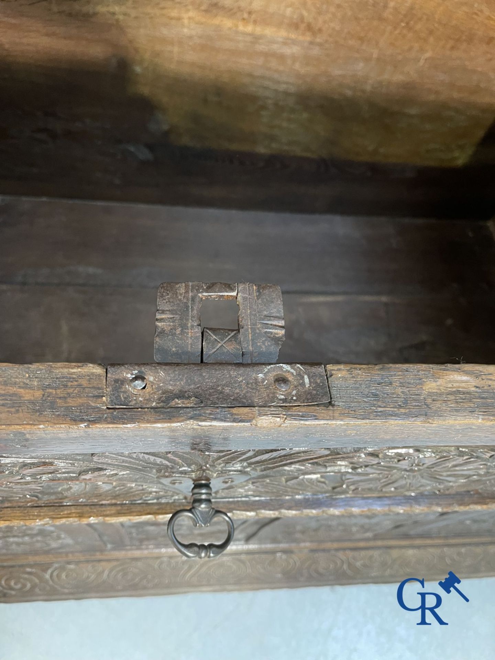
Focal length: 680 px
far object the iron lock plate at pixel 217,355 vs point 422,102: point 422,102
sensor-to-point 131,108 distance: 70 cm
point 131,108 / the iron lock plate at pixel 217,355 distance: 35 cm
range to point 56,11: 60 cm
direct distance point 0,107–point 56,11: 13 cm
